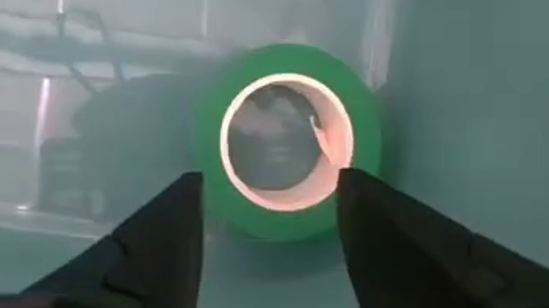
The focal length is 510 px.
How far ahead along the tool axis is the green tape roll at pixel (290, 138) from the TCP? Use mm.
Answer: 71 mm
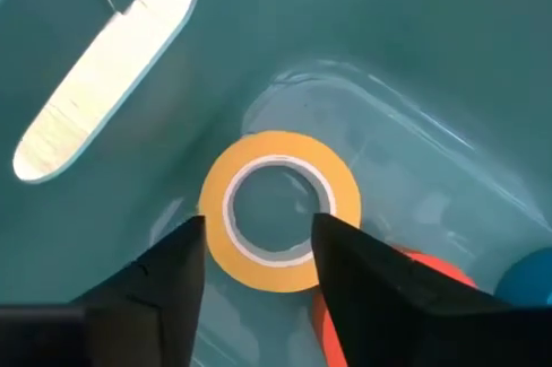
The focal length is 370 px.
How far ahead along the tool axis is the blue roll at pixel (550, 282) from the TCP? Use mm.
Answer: 19 mm
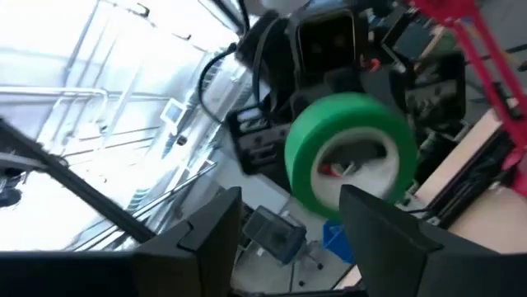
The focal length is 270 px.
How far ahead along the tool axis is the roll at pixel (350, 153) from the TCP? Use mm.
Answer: 29 mm
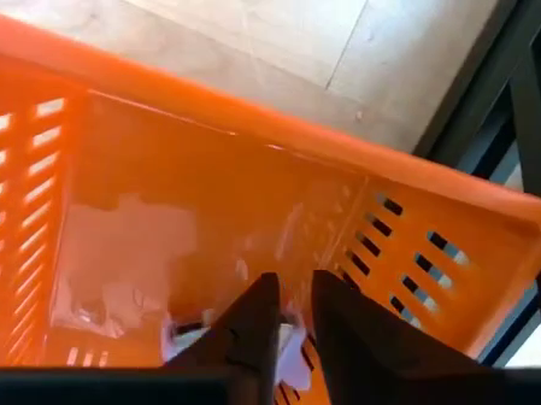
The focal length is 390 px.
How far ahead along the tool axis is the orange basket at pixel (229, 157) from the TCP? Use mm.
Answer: 24 mm
